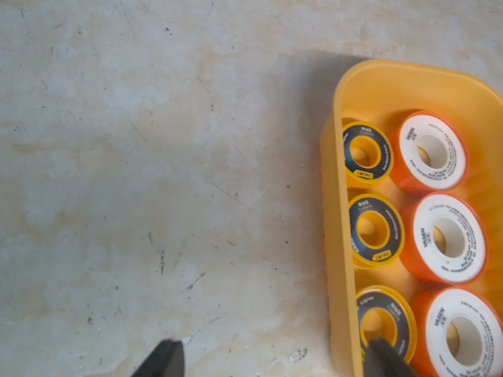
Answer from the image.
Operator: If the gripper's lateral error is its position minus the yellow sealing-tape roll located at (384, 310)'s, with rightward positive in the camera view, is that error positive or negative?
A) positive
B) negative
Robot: B)
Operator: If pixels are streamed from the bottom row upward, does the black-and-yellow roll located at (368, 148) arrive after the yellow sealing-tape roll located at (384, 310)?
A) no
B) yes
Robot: B)
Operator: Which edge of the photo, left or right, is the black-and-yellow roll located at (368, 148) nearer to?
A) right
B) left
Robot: A)
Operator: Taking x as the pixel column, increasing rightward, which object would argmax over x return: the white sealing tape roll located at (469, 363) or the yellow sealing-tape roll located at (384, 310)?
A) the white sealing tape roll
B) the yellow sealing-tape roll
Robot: A)
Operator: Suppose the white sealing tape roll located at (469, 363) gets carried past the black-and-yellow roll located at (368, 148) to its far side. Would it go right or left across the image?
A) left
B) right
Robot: A)
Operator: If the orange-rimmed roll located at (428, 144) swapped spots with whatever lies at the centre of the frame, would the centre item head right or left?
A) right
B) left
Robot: A)
